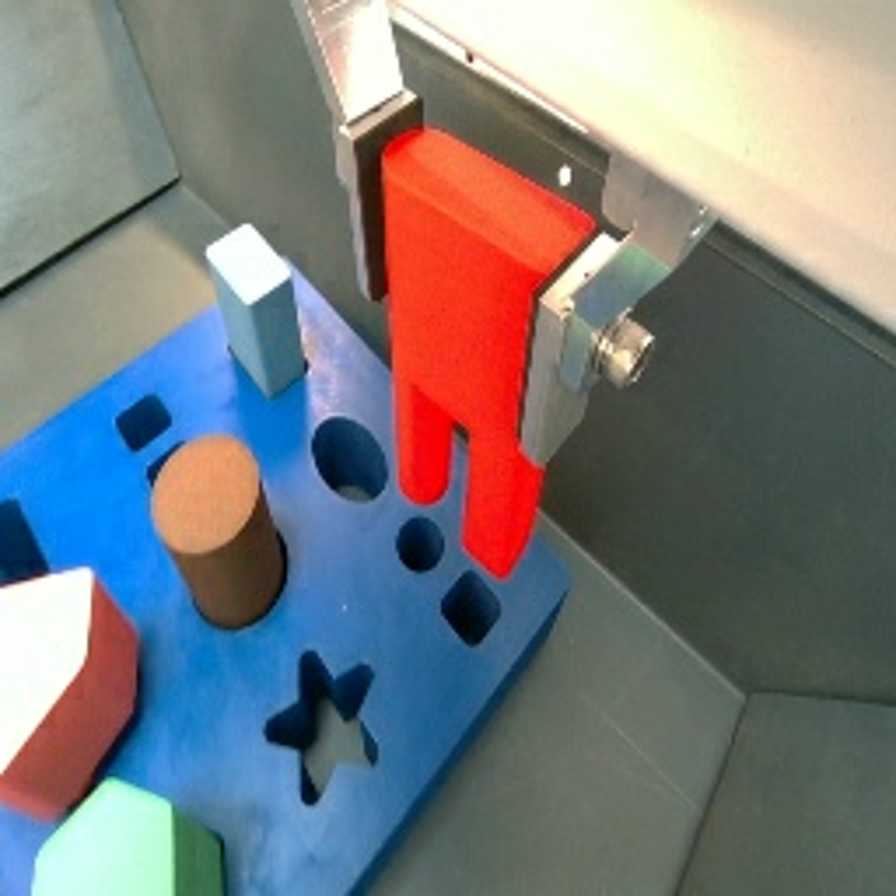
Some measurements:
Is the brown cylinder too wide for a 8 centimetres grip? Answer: no
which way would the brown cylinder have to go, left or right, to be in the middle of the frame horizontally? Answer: right
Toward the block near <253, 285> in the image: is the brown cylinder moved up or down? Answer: up
